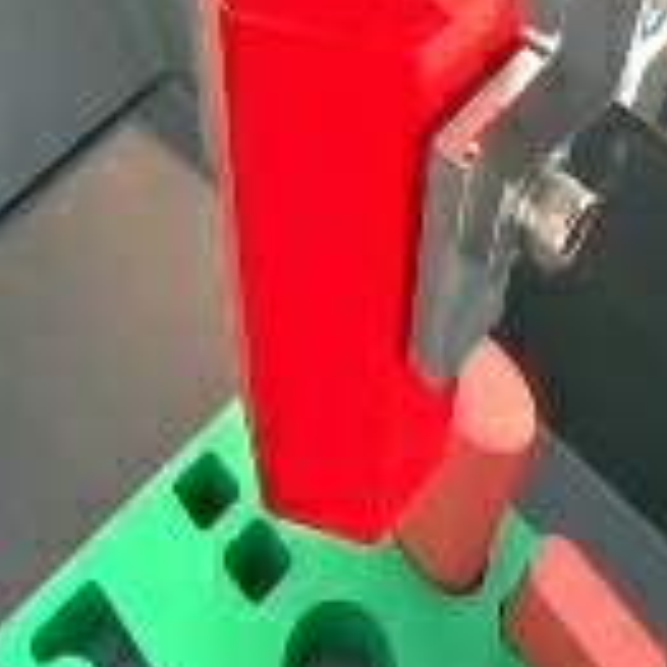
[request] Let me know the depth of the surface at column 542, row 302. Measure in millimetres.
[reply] About 452 mm
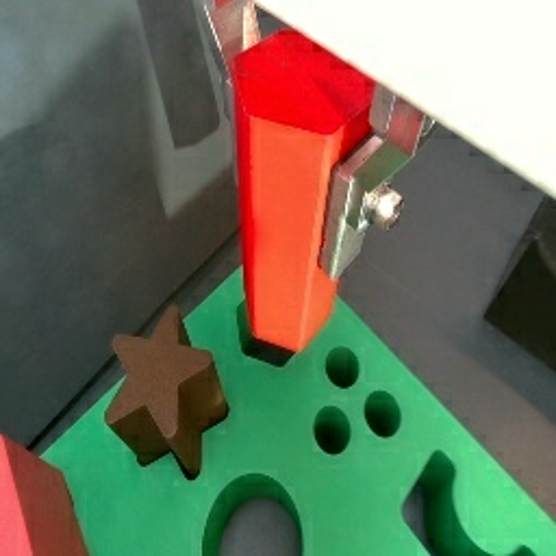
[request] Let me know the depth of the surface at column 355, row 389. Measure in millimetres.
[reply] About 211 mm
